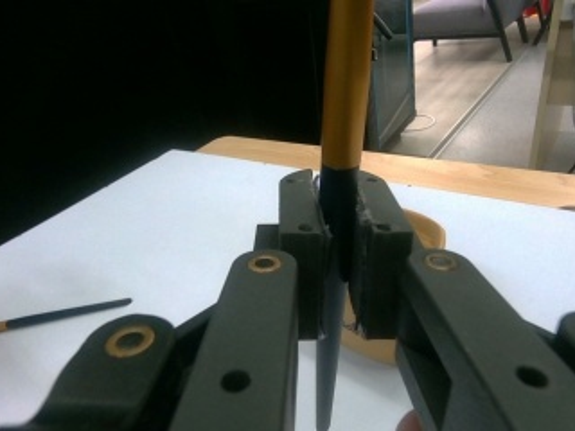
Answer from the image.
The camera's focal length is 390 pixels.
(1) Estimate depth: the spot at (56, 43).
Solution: Roughly 1.09 meters from the viewpoint.
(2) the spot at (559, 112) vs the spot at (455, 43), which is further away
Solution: I think the spot at (455, 43).
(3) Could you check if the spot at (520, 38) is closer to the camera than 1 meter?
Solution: no
